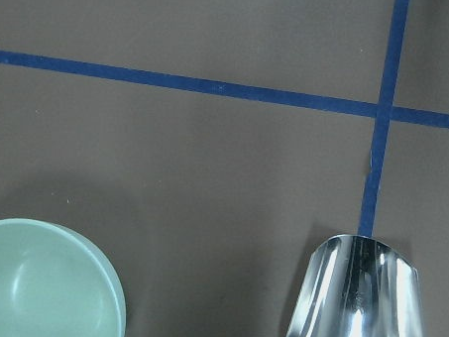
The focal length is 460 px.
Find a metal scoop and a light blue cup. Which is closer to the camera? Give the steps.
Metal scoop: pixel (355, 331), depth: about 29.6 cm
Light blue cup: pixel (25, 301), depth: about 34.2 cm
Comparison: 29.6 < 34.2
Answer: metal scoop
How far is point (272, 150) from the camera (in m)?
0.33
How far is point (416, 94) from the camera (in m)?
0.32
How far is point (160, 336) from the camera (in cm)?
33.7
